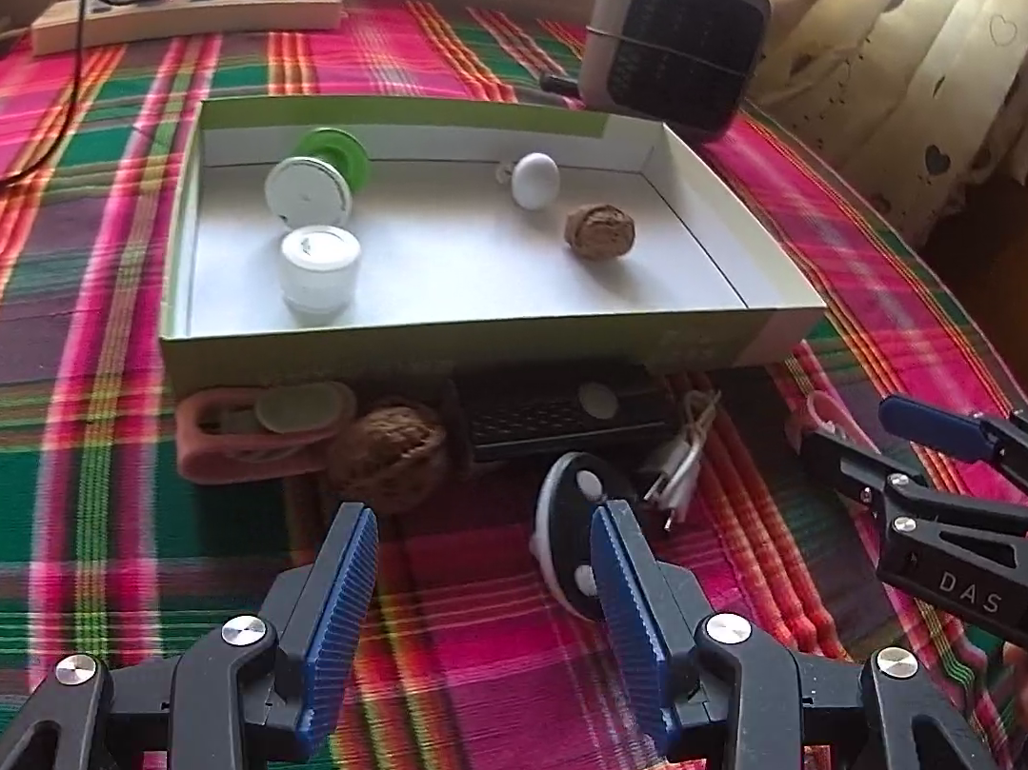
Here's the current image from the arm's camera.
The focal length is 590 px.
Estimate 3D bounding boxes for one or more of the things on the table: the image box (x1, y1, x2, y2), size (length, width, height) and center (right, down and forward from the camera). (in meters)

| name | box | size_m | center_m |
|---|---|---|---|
| pink plastic object | [175, 386, 356, 485] | [0.047, 0.018, 0.021] | [-0.065, 0.015, 0.143] |

